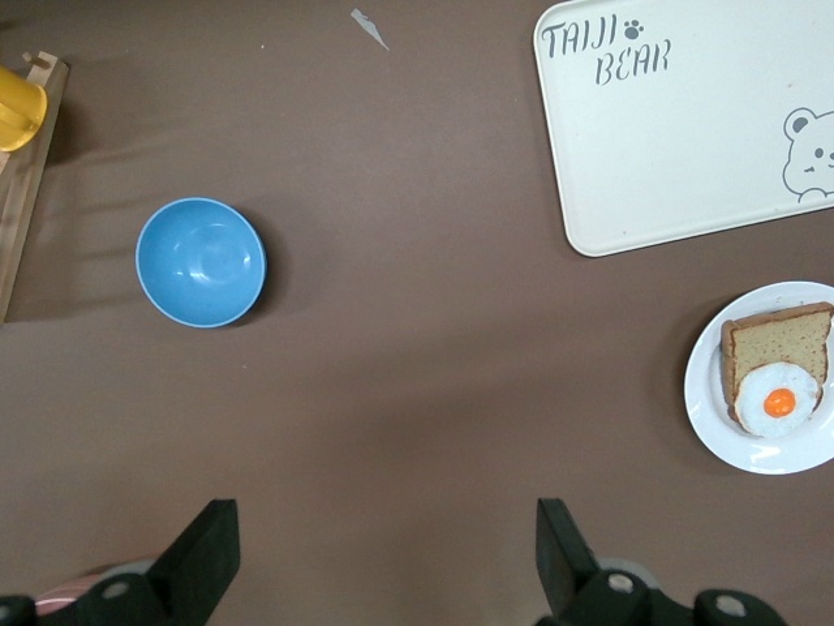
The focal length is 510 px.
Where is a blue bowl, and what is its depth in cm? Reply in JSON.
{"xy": [201, 257], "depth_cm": 55.8}
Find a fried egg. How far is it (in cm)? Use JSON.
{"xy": [777, 398], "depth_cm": 55.6}
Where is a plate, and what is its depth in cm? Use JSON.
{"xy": [805, 449], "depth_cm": 58.4}
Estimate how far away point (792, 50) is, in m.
0.528
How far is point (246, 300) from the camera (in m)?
0.546
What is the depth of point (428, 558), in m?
0.626
